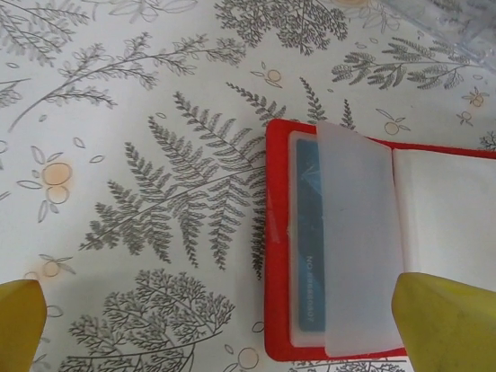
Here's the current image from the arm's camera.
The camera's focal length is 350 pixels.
Do I correct left or right to get aligned with the blue credit card located at (309, 194)?
Answer:
Right
How far is it, along the gripper's heading, from the fingertips to the blue credit card located at (309, 194)?
Answer:
About 7.4 cm
